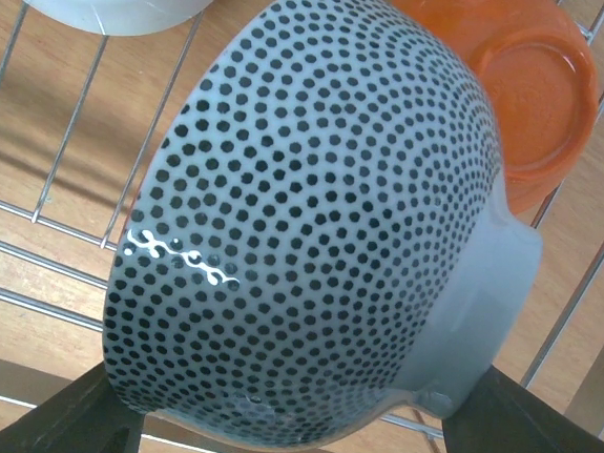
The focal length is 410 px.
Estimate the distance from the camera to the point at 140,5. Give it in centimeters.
Around 14.3 centimeters
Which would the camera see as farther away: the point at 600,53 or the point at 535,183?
The point at 600,53
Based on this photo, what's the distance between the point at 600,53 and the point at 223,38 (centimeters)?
Around 22.1 centimeters
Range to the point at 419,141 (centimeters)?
Around 6.6 centimeters
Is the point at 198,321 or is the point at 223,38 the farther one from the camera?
The point at 223,38
